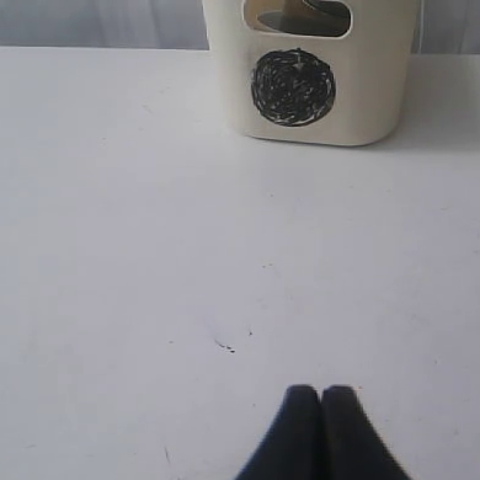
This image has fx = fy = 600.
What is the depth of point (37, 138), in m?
0.51
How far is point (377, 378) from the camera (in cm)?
31.3
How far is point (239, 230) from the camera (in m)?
0.41
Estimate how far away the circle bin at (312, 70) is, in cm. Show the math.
True size ≈ 14.7 cm
Edge pixels: (218, 72), (405, 72)
Size in the image = 405 - 218 = 187 px
Distance = focal length * true size / size in the image = 600 * 14.7 / 187 = 47.2 cm
